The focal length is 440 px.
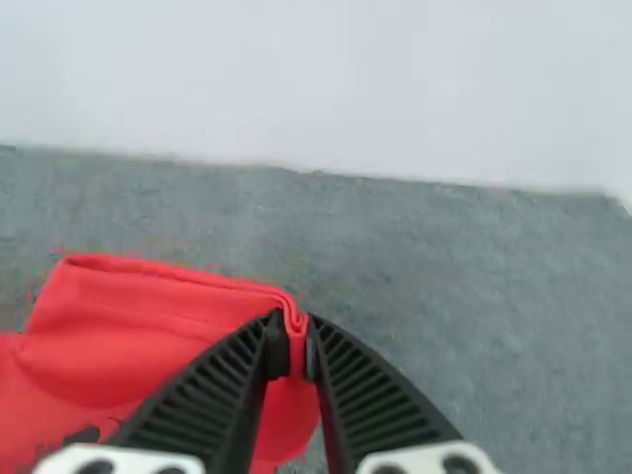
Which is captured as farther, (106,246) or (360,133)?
(360,133)

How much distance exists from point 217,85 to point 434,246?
0.239 m

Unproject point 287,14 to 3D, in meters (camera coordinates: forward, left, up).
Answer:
(0.311, 0.027, 0.155)

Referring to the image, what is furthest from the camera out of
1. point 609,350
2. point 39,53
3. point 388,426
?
point 609,350

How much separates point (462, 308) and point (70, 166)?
0.359 meters

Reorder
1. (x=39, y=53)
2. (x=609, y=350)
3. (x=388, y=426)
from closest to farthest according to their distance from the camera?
(x=388, y=426), (x=39, y=53), (x=609, y=350)

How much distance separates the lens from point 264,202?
0.404 meters

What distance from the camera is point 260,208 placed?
400mm

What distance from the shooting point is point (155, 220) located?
372 mm

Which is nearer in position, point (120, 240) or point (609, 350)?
point (120, 240)

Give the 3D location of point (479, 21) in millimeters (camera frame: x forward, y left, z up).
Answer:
(322, -110, 156)

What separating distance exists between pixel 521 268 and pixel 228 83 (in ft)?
1.043

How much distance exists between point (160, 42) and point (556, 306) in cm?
40.5

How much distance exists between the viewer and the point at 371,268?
0.396 metres

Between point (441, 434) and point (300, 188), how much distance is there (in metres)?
0.353

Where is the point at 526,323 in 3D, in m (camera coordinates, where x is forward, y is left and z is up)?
(0.403, -0.181, -0.077)

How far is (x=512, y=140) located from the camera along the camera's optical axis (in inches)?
17.10

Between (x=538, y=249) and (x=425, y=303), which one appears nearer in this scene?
(x=425, y=303)

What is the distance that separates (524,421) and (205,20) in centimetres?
38.6

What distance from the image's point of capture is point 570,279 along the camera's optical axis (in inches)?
17.29

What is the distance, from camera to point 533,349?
391mm

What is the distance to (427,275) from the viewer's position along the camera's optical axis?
0.405m

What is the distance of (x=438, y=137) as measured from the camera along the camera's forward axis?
0.424 metres
